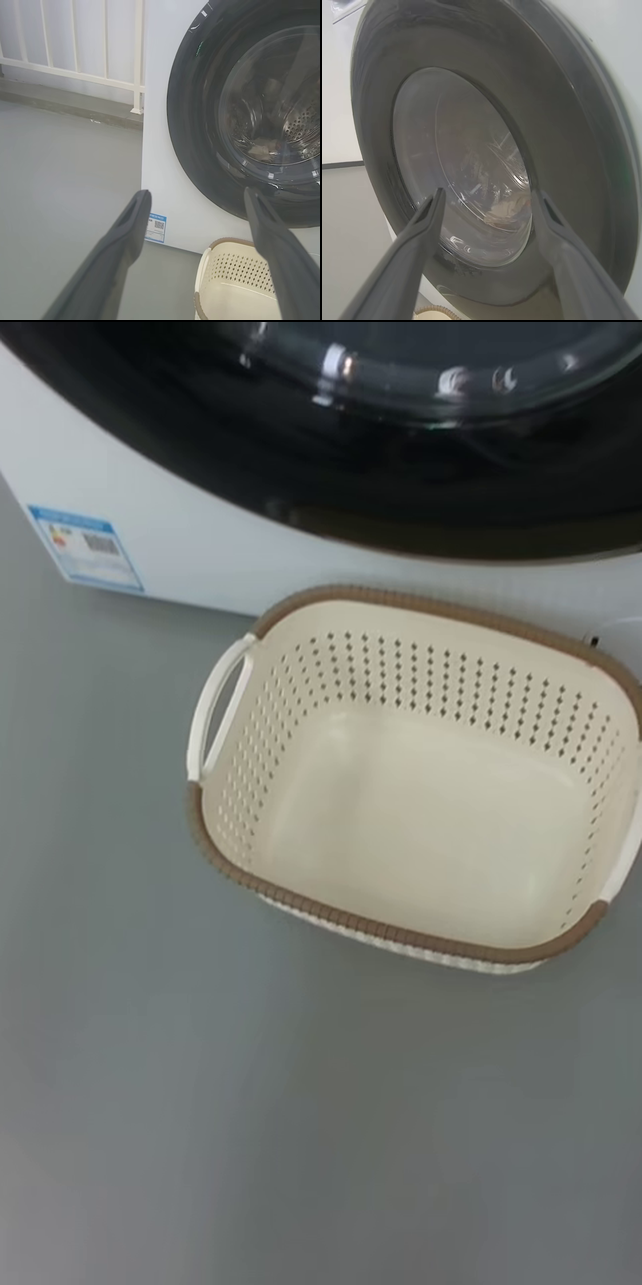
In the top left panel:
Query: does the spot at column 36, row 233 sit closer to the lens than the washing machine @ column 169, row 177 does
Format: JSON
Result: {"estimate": false}
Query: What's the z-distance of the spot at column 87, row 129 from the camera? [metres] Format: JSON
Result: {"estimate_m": 1.37}
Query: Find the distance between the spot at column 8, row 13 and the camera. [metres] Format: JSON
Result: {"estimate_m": 1.36}
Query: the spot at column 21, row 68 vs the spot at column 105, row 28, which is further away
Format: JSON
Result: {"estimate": "spot at column 21, row 68"}
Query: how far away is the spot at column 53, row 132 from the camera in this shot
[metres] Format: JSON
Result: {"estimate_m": 1.32}
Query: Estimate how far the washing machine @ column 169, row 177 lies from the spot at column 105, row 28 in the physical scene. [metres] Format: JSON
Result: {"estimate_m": 1.05}
